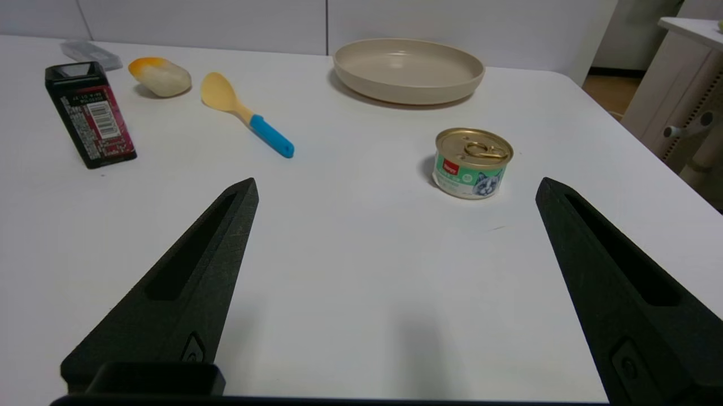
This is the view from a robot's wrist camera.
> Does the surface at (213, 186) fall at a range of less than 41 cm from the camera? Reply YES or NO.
YES
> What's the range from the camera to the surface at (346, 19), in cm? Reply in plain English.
The camera is 57.0 cm from the surface at (346, 19).
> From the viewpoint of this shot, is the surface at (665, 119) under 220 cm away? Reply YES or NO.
YES
